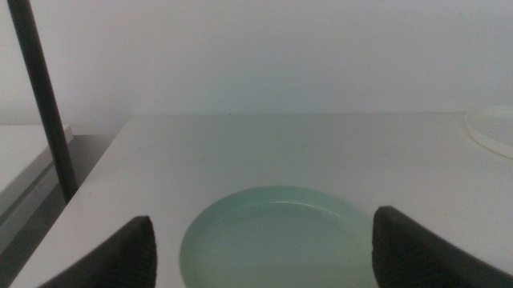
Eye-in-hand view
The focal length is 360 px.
Question: To tow the dark pole at (42, 76) closer to the centre of the photo, which side of it should the rope be tied to, left or right?
Answer: right

Question: Suppose a toy car drives from the dark pole at (42, 76) straight to the photo's right side. Does it have to cross the middle of the photo?
Answer: yes

